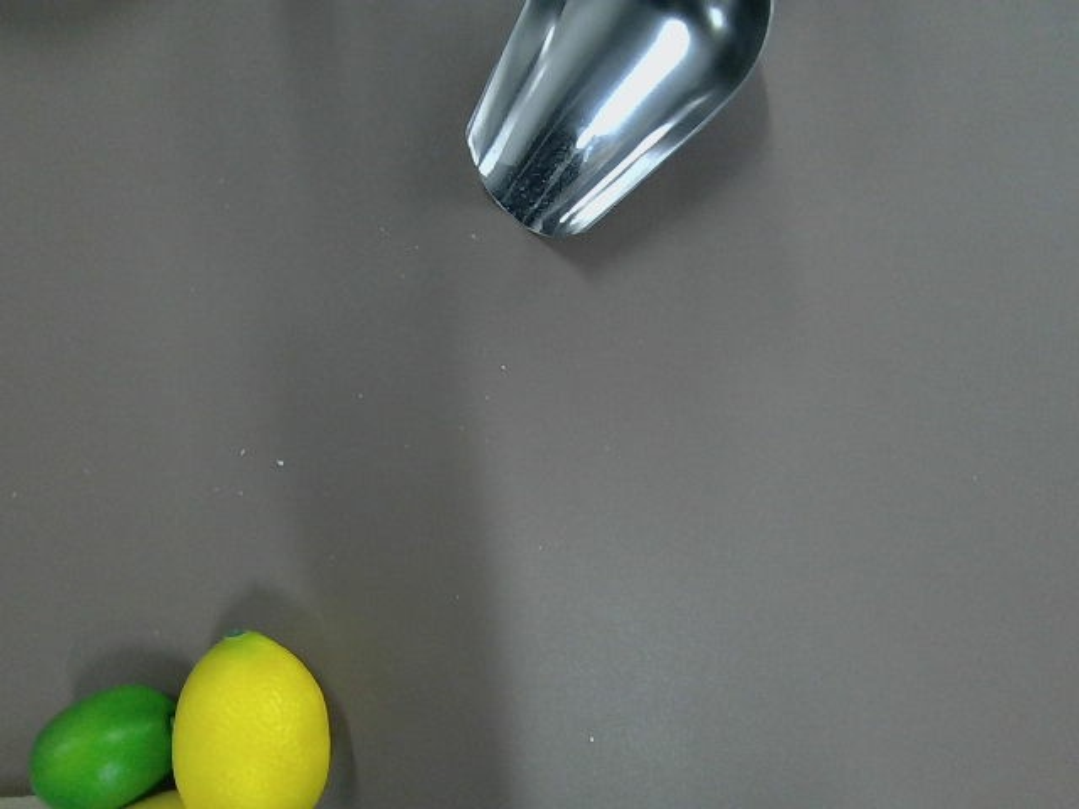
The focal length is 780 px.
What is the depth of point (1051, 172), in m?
0.350
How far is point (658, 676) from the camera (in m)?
0.372
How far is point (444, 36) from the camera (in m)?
0.370
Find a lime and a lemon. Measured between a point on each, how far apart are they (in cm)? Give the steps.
Lime: at (103, 754), depth ≈ 34.5 cm
Lemon: at (253, 723), depth ≈ 33.0 cm
Difference across the image ≈ 7.5 cm
Depth difference = 34.5 - 33.0 = 1.5 cm
Straight-line distance = √(difference across the image² + depth difference²) = √(7.5² + 1.5²) = 7.6 cm
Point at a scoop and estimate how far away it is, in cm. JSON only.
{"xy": [601, 85], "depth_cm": 34.0}
